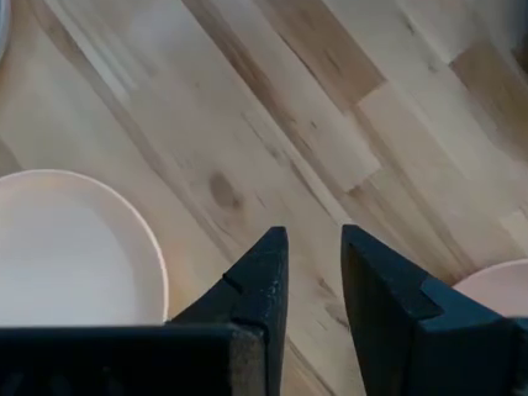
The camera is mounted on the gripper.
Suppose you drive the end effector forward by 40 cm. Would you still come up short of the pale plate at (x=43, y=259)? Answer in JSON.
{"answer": false}
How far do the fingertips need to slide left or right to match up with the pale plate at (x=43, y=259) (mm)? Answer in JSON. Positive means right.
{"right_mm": -194}
